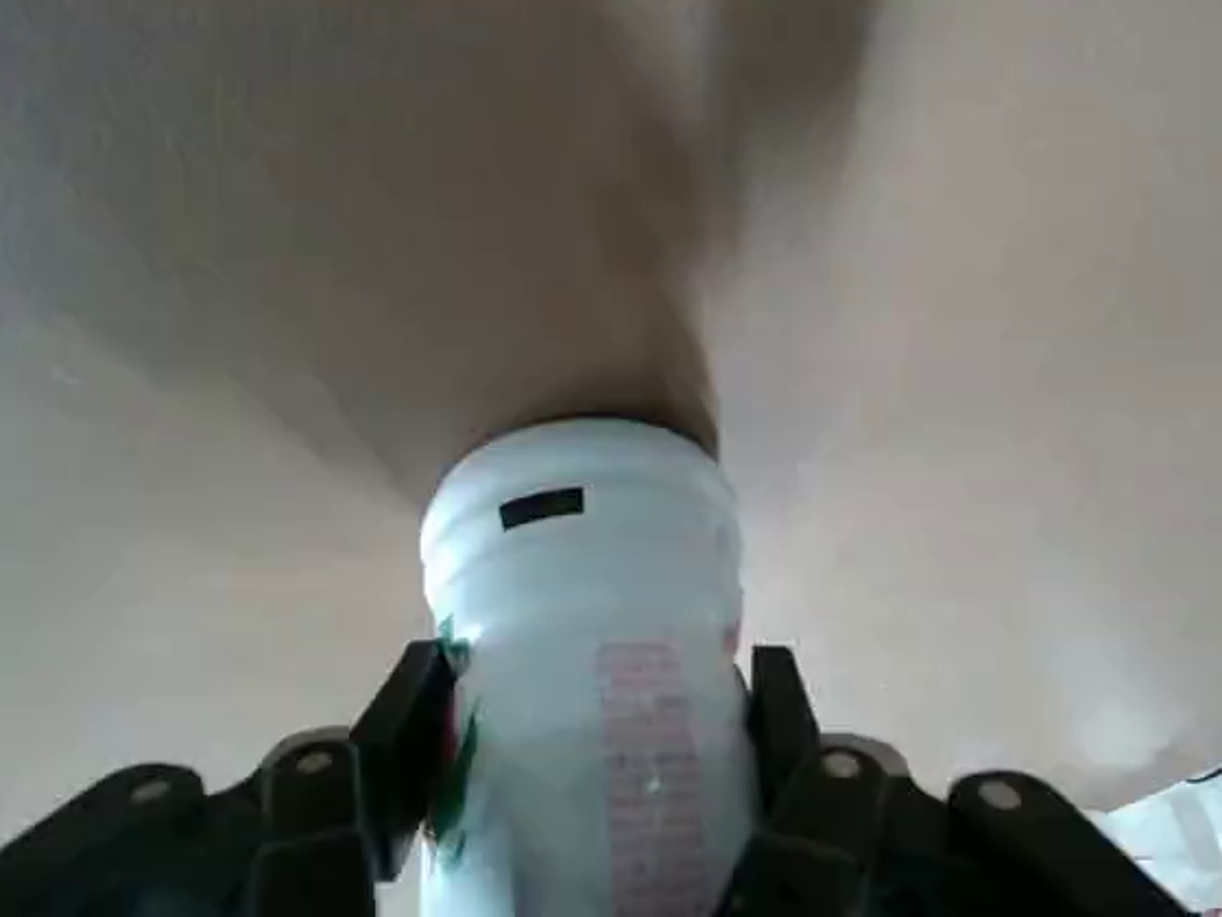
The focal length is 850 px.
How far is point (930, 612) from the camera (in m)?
0.27
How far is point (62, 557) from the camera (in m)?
0.17
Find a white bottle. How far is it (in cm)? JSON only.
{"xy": [581, 540], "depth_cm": 13.9}
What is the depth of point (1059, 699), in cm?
40.1
